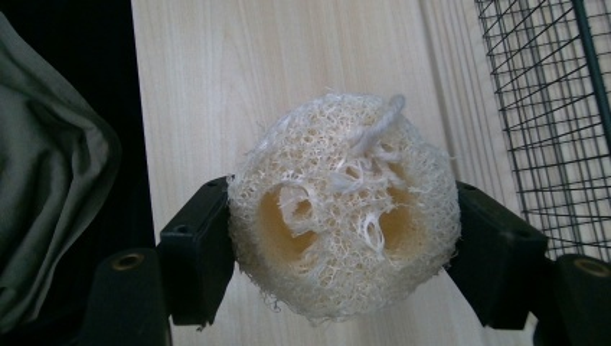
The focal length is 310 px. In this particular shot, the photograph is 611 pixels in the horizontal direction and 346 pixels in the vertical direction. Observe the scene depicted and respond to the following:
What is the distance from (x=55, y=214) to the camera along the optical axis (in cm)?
29.6

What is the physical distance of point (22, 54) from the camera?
0.304 m

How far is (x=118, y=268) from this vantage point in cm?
6.1

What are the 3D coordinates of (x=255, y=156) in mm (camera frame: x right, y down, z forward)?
(-10, -4, 68)

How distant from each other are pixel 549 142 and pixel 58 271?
41.9 centimetres

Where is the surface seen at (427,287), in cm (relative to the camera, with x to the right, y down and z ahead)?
(7.9, 7.3, 20.0)

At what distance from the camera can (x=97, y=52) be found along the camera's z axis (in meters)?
0.322

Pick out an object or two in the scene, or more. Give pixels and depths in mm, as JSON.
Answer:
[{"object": "grey cloth", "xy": [49, 195], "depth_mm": 300}]

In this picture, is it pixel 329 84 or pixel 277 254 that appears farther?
pixel 329 84

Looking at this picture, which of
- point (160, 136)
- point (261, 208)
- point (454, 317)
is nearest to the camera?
point (261, 208)

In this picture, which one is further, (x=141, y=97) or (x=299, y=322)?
(x=141, y=97)

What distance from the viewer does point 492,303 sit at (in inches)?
2.67

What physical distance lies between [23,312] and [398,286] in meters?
0.375

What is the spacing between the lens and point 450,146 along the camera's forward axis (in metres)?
0.206

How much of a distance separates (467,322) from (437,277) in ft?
0.107

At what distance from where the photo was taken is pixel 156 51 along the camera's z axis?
229mm

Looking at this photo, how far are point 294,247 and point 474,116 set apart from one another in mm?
184

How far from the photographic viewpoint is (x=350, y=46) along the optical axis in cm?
21.8
